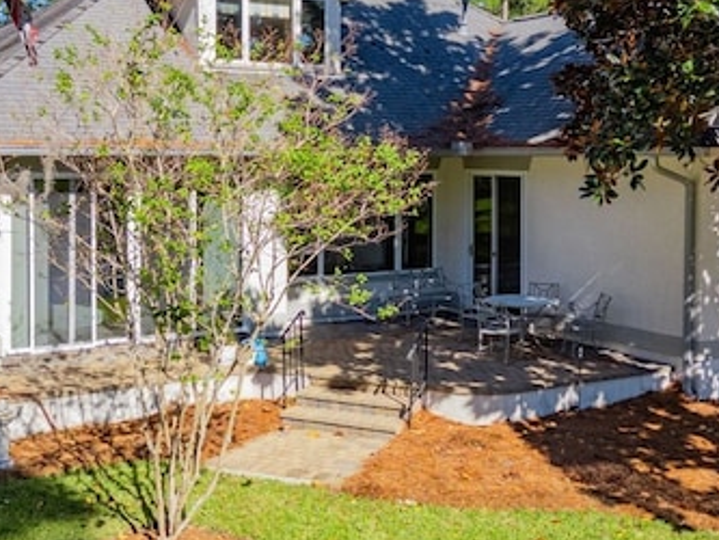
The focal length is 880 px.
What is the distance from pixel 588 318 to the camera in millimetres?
14004

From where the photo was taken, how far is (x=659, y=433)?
11.0m

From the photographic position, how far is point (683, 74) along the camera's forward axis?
843 centimetres

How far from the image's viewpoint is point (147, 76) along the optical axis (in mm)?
7701

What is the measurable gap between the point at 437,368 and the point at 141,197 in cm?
661

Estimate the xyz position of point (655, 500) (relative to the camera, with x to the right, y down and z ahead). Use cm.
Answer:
(297, 230, 882)

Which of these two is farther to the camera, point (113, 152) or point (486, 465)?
point (486, 465)

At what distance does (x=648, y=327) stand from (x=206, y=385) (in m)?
8.02

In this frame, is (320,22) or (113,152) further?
(320,22)

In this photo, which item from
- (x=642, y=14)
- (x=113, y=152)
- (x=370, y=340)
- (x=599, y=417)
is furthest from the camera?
(x=370, y=340)

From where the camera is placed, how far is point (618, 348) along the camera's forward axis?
13.5m

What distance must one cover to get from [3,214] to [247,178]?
6335 millimetres

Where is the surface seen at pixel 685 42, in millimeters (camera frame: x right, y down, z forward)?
(3245, -2267, 8554)

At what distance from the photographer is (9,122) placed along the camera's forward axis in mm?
12262

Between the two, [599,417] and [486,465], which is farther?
[599,417]

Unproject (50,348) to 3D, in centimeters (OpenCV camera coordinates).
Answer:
(-445, 113, 1290)

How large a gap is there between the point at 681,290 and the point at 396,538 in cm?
658

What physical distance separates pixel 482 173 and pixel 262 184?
9.32 metres

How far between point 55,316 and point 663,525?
884 centimetres

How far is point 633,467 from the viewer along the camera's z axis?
32.0 ft

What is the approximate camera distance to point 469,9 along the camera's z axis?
70.1 ft

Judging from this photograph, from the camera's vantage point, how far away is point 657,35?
8767 millimetres

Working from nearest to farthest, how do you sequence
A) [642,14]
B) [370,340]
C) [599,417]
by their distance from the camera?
[642,14]
[599,417]
[370,340]
